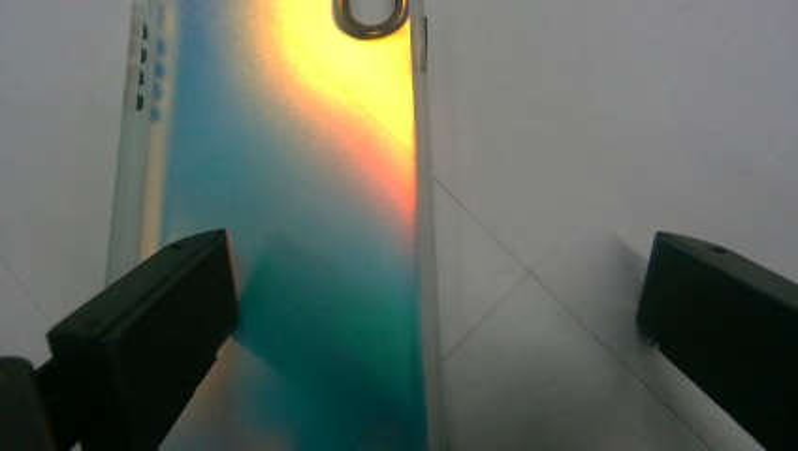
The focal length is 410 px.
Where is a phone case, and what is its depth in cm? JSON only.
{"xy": [273, 149], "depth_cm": 10.5}
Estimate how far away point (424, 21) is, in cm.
11.0
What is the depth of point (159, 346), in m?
0.061
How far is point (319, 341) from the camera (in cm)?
9.6
